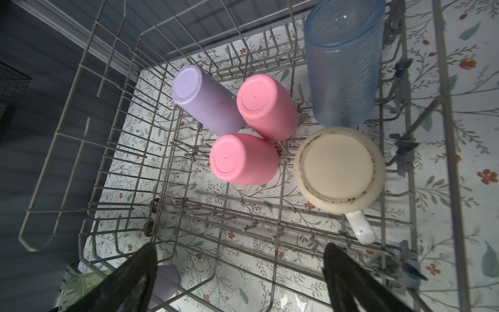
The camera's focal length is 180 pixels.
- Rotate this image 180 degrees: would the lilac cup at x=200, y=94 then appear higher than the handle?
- no
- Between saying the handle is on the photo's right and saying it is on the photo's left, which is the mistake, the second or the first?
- the second
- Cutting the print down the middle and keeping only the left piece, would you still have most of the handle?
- no
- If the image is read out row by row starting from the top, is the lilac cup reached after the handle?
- no
